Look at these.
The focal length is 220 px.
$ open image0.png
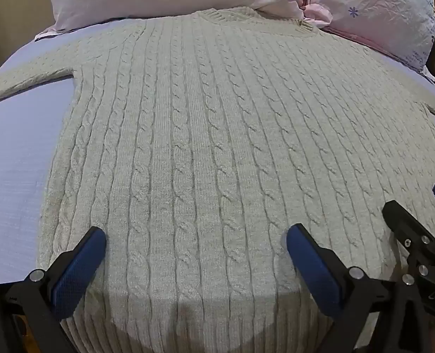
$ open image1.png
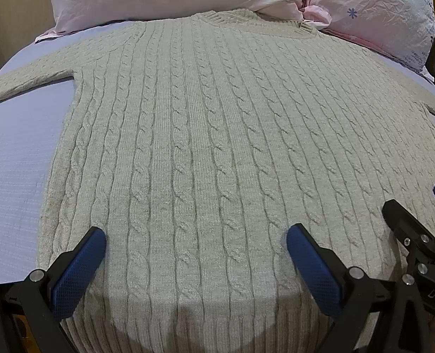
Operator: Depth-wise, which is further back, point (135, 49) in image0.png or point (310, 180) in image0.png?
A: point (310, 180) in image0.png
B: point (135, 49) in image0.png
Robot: B: point (135, 49) in image0.png
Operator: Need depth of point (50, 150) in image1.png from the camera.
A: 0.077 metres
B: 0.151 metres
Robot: B: 0.151 metres
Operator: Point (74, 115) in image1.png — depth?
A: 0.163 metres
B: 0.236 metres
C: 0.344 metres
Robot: A: 0.163 metres
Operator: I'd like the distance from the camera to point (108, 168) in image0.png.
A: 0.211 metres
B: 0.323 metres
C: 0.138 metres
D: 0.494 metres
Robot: C: 0.138 metres
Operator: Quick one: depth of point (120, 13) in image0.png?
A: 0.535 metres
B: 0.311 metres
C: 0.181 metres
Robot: B: 0.311 metres
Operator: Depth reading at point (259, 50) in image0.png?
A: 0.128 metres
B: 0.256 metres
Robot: B: 0.256 metres
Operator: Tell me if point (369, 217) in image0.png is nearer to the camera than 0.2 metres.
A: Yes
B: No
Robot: A: Yes
